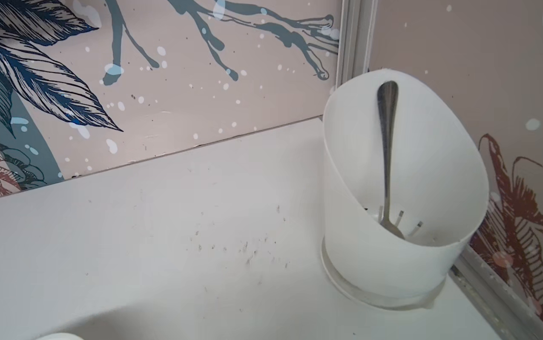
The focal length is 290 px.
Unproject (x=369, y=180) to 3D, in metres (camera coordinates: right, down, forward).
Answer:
(0.093, 0.011, 0.307)

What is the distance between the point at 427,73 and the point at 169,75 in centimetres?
37.9

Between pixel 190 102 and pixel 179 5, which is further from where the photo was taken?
pixel 190 102

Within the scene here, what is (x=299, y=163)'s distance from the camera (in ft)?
1.603

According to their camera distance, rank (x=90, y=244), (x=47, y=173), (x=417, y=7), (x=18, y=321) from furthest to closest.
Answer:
(x=47, y=173) → (x=417, y=7) → (x=90, y=244) → (x=18, y=321)

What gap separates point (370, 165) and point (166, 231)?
0.265 metres

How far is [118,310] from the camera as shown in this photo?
0.949ft

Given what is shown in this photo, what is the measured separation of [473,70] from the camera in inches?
14.18

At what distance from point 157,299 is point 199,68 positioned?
0.360 m

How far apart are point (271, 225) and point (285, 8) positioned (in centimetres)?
33.1

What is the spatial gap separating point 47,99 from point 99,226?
230 mm

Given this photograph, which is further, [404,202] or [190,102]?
[190,102]

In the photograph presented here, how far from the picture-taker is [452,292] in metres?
0.317

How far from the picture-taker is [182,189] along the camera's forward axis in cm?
44.5

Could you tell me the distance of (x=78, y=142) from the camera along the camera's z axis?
0.483 meters

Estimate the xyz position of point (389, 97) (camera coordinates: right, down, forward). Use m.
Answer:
(0.097, -0.056, 0.275)

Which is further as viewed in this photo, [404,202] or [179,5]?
[179,5]

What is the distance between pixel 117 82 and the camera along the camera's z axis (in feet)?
1.512

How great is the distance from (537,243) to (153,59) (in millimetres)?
531

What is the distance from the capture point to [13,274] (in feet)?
1.042

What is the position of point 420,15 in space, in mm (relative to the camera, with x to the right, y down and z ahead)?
(177, -175, 410)

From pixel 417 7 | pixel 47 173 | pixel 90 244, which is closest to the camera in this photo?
pixel 90 244

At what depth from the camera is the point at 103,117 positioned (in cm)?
47.9
